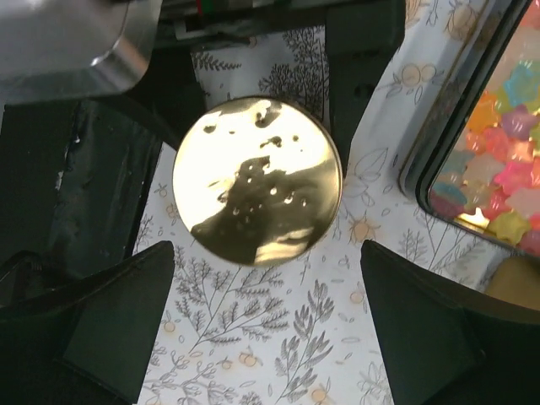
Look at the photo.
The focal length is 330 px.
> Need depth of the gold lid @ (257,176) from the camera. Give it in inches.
6.2 inches.
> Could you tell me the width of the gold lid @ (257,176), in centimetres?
8.2 centimetres.
